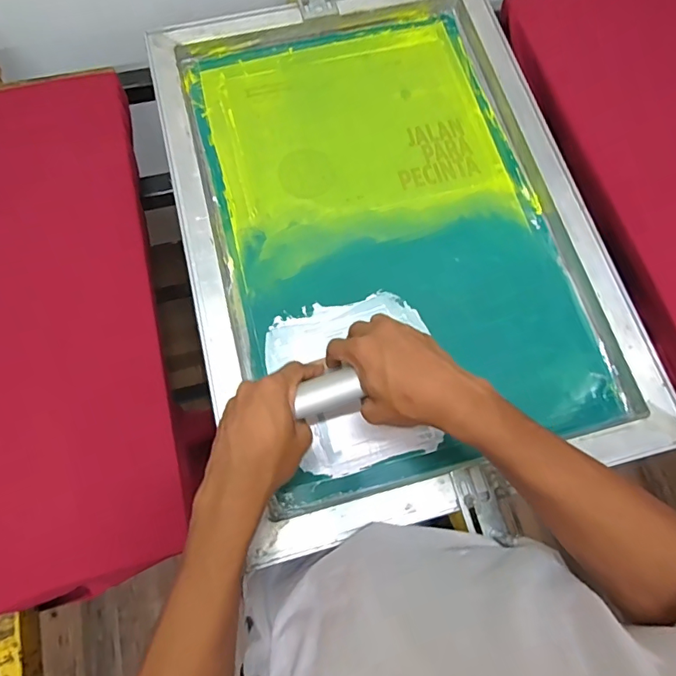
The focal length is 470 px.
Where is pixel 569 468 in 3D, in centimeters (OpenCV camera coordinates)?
(16.3, 9.1, 34.0)

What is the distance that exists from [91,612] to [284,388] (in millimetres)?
1187

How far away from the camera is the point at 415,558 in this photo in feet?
1.246

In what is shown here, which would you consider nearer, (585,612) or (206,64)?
(585,612)

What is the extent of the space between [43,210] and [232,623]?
22.00 inches

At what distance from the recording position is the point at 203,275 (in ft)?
1.692

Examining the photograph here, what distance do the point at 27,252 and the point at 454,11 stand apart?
670 mm

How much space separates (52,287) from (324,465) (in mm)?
421

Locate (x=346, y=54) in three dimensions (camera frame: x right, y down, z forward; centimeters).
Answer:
(1.2, -39.5, 62.7)

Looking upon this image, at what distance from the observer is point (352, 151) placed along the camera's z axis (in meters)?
0.586

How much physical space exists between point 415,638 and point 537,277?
0.419 metres

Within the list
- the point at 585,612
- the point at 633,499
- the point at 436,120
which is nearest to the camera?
the point at 585,612

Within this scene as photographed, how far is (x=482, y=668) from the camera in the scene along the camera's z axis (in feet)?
0.788

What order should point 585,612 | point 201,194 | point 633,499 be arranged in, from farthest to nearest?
point 201,194 → point 633,499 → point 585,612

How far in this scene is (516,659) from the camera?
0.247 m

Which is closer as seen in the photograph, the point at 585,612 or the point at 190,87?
the point at 585,612

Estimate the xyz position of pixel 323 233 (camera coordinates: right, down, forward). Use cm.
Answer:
(-1.8, -12.6, 55.5)

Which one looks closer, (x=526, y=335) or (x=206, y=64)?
(x=526, y=335)

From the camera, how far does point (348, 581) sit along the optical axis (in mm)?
349

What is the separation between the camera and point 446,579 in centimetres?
34.2

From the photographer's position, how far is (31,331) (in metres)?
0.566

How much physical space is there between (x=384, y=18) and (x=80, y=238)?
0.519 m

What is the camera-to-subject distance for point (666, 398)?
0.503 metres
